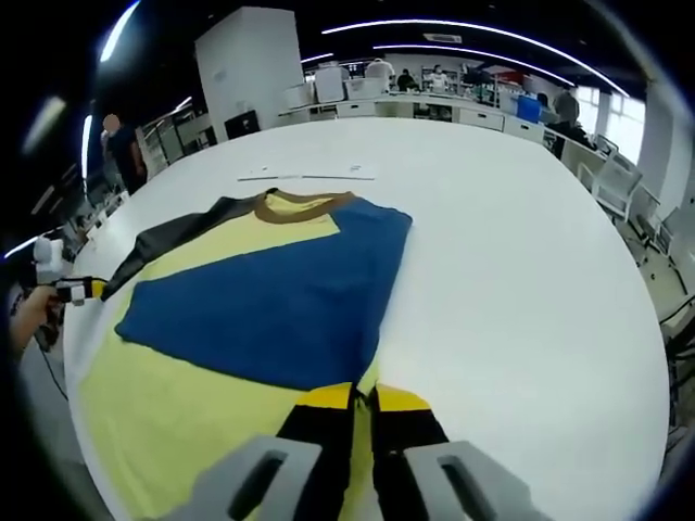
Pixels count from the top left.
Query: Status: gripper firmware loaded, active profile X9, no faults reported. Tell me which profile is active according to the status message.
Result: X9
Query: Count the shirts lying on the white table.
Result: One shirt
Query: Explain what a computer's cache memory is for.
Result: It keeps frequently used data close to the processor so it can be reached faster.
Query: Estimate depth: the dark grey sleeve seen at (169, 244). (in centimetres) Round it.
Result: 25
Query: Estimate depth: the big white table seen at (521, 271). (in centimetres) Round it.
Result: 17
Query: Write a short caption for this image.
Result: Two grippers handling a colourful shirt on a white table.
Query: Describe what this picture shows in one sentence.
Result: A gripper with yellow-tipped jaws holds a yellow, blue and dark grey long-sleeved shirt on a large white table, while another gripper is at the far sleeve and people work in the office or lab behind.
